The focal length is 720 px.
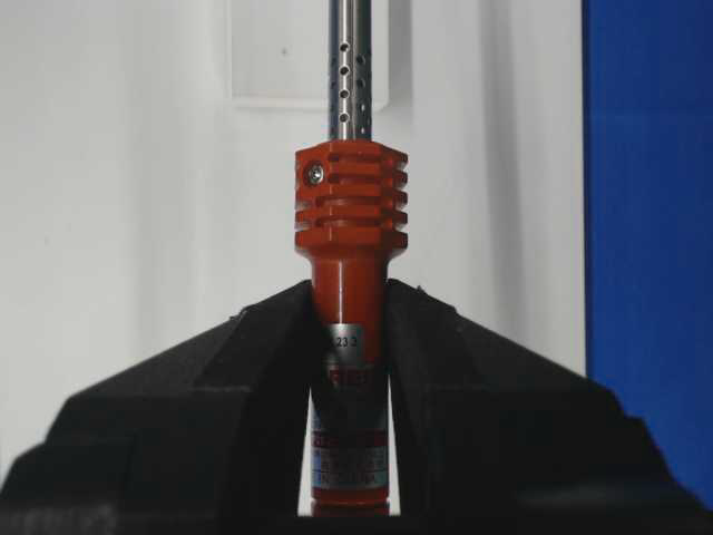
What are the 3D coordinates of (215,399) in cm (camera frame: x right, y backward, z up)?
(-1.5, -7.8, -1.3)

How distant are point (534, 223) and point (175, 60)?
148 millimetres

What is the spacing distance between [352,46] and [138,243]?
5.10 inches

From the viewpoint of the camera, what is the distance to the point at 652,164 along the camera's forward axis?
30.3cm

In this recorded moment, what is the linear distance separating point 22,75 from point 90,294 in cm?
7.7

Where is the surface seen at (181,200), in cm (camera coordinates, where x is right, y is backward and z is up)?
(-6.0, -25.6, 2.8)

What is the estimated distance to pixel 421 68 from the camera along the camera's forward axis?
0.273 m

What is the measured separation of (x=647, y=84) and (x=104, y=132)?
0.217 m

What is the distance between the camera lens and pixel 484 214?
28.0cm

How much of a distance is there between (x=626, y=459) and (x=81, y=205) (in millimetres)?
219

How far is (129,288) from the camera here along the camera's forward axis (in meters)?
0.254

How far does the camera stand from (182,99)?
10.02 inches

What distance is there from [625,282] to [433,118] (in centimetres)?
10.8

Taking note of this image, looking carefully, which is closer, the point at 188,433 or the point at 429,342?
the point at 188,433

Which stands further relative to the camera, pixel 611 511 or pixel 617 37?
pixel 617 37

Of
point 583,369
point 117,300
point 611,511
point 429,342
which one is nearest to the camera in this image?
point 611,511

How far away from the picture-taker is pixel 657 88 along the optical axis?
0.991ft

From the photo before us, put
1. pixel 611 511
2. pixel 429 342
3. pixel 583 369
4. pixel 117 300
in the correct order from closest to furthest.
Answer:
pixel 611 511, pixel 429 342, pixel 117 300, pixel 583 369

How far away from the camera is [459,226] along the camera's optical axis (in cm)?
27.8

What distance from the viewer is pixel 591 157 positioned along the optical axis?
296 mm

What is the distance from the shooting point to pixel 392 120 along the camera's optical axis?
271mm

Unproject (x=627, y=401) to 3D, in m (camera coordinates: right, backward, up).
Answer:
(0.116, -0.305, -0.052)

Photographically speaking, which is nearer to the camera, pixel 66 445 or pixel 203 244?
pixel 66 445
